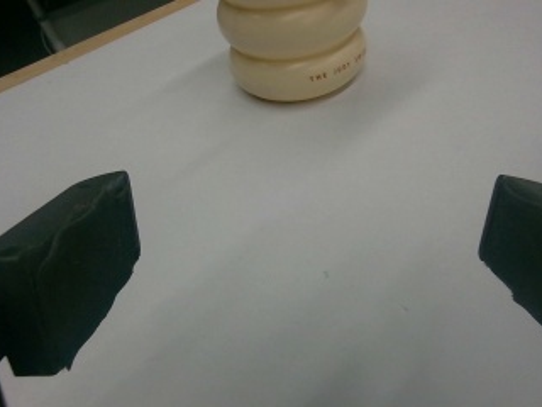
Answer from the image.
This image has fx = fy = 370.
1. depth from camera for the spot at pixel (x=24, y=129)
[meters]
0.306 m
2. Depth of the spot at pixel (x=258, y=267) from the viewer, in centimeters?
18.3 cm
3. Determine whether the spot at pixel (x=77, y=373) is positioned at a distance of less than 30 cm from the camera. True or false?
true
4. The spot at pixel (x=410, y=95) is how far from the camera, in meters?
0.254 m
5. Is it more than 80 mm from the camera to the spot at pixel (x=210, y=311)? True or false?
true
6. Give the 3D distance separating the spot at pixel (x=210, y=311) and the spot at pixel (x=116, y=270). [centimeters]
9.8 cm
